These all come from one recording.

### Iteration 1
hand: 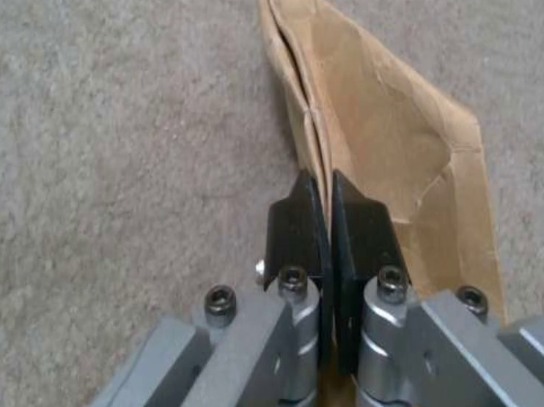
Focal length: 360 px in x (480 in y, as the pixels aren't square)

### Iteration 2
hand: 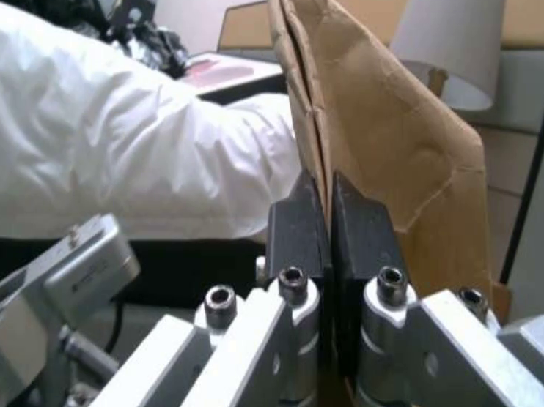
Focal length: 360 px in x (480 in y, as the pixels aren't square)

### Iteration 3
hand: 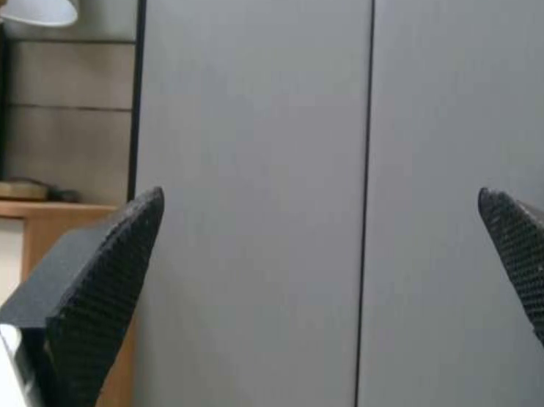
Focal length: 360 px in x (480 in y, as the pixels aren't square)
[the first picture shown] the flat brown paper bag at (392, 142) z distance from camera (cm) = 15.4
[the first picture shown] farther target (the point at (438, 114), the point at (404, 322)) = point at (438, 114)
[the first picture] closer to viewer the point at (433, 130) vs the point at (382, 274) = point at (382, 274)
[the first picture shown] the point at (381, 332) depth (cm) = 9.0
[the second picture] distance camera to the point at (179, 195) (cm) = 71.5
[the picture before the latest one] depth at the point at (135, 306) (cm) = 74.3
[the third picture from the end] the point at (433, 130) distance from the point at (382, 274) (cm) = 7.4
